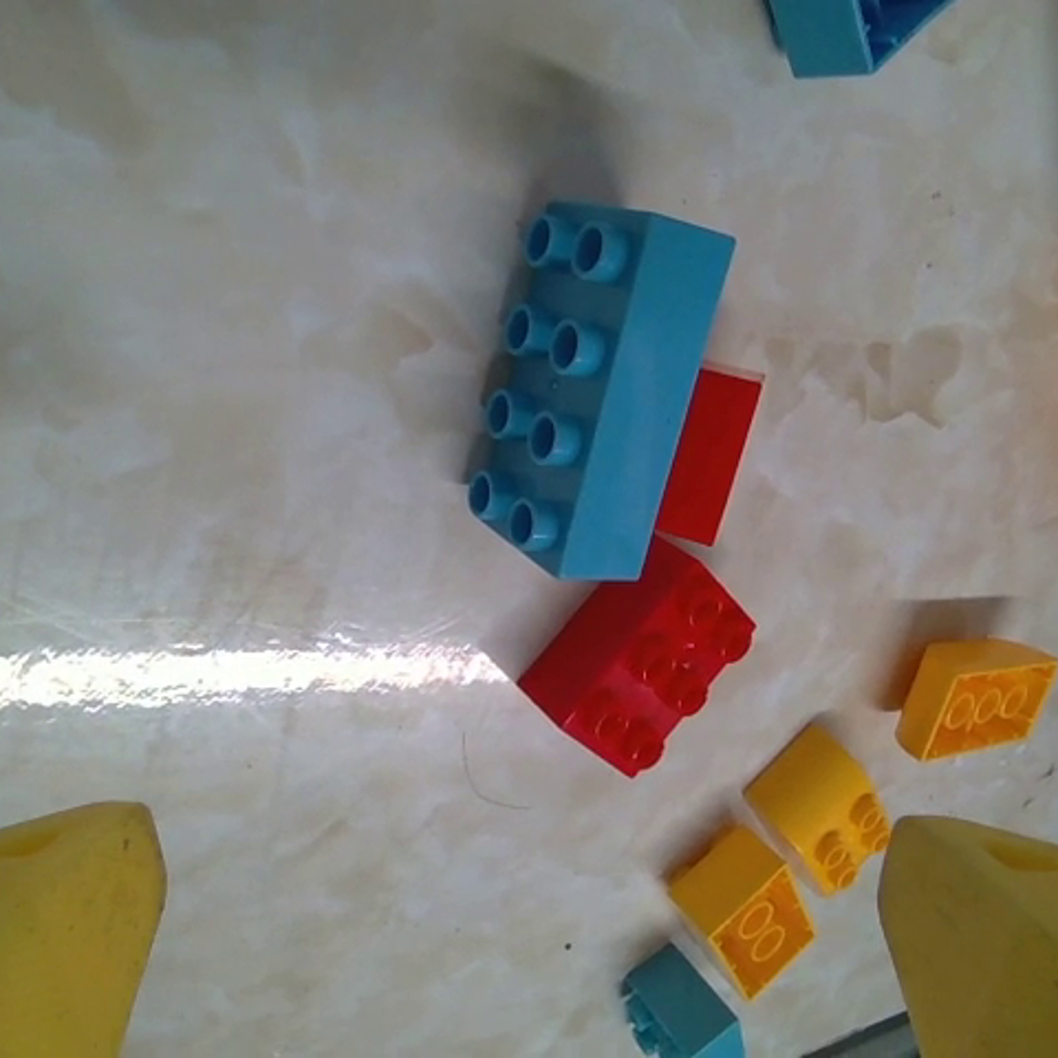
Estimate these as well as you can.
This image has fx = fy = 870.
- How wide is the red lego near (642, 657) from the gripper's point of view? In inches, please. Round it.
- 2 inches
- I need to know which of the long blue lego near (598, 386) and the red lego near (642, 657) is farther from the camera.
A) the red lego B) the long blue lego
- A) the red lego
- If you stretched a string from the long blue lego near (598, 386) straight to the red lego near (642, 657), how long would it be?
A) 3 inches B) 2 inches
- A) 3 inches
